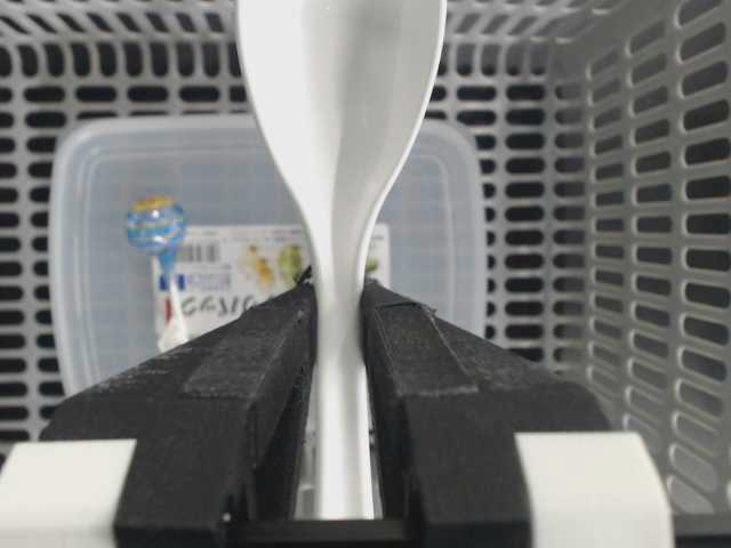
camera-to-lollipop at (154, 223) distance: 12.7 inches
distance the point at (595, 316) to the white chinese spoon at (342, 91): 11.4 inches
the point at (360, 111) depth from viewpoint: 6.7 inches
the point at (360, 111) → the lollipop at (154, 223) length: 7.0 inches
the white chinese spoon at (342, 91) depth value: 6.7 inches
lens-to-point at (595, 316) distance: 16.3 inches
